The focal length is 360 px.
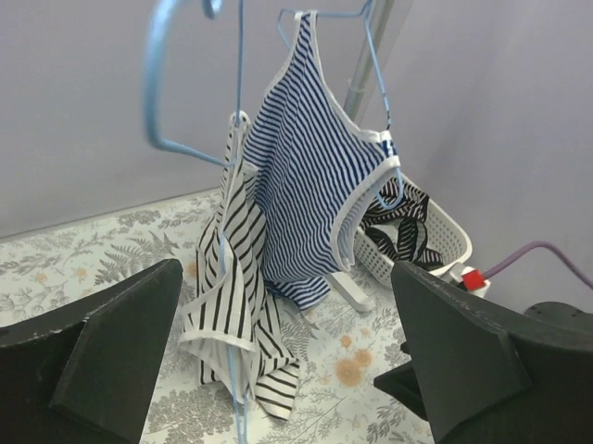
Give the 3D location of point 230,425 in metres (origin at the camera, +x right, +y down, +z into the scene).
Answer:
(-0.081, 0.277, 0.497)

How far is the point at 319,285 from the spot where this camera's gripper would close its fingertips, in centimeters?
53.9

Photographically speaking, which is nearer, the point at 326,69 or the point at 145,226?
the point at 145,226

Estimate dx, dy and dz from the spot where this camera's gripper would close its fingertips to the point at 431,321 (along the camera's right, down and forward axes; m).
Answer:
(0.045, 0.012, -0.038)

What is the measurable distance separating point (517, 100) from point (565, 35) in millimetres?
115

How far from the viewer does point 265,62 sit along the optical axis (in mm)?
689

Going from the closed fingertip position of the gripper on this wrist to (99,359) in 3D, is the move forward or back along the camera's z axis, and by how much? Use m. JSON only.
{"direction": "back", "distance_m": 0.061}

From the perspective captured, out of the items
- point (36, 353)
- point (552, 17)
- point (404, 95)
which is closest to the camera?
point (36, 353)

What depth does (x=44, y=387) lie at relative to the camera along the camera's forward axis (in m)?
0.069

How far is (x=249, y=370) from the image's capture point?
1.684 feet

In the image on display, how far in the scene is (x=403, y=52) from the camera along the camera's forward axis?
0.833m

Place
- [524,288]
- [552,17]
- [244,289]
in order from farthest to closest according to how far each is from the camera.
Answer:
[524,288] → [552,17] → [244,289]

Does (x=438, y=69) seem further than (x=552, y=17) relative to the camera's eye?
Yes

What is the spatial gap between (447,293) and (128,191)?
0.715 meters

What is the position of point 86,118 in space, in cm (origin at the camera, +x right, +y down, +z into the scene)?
(-32.4, -17.0, 57.5)

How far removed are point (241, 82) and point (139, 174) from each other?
0.264 m

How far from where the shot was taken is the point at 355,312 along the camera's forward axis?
67.7 centimetres

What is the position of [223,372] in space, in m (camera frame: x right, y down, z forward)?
(-0.091, 0.204, 0.502)

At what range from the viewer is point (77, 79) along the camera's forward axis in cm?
52.9

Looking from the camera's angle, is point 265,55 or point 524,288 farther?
point 524,288

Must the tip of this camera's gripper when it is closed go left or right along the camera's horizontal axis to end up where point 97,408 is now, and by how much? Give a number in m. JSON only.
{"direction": "left", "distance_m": 0.046}

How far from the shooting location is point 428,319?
0.372ft

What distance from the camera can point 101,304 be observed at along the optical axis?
0.309 ft

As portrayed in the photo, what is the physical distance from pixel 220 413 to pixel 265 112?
45.3 cm

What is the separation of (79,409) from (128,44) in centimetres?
58.5

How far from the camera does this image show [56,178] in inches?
24.25

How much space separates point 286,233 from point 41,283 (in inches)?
15.82
